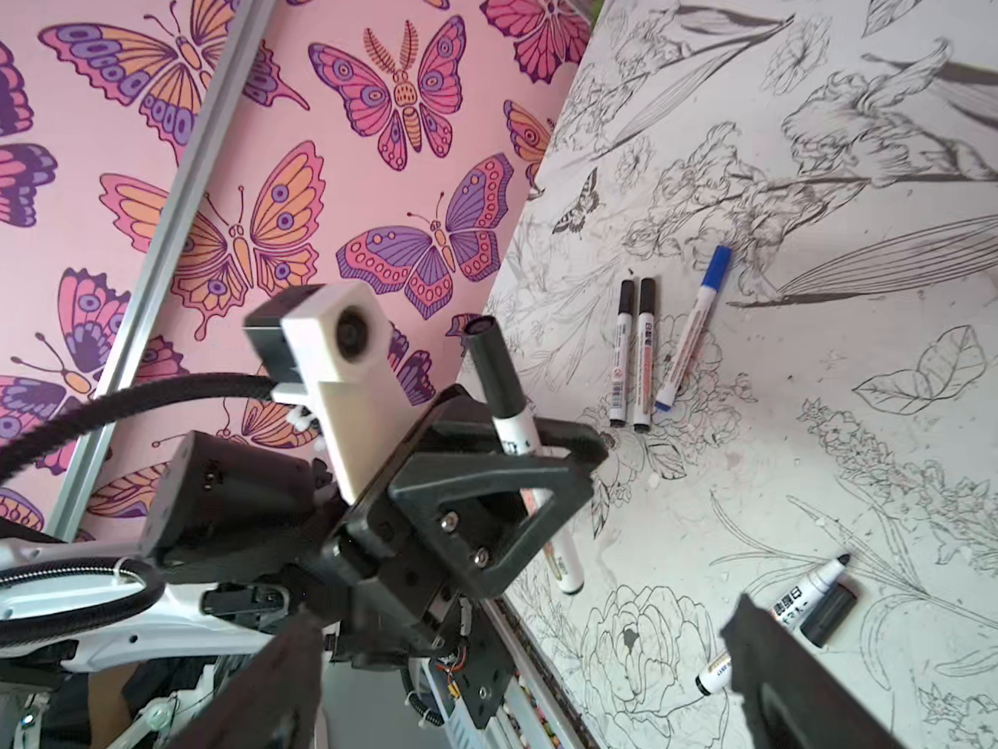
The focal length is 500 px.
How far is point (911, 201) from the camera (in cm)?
32.1
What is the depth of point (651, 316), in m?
0.462
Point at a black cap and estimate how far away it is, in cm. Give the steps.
Position in the image: (501, 386)
Edges: (474, 318), (512, 416)
Size in pixels = √((512 - 474)² + (416 - 318)²) = 105 px
Physical size ≈ 3.5 cm
Depth = focal length × physical size / size in pixels = 500 × 3.5 / 105 = 16.7 cm
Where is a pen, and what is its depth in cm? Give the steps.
Position in the image: (713, 278)
Edges: (661, 410), (726, 246)
Size in pixels = √((726 - 661)² + (410 - 246)²) = 176 px
Physical size ≈ 13.7 cm
Depth = focal length × physical size / size in pixels = 500 × 13.7 / 176 = 38.9 cm
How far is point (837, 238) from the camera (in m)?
0.352
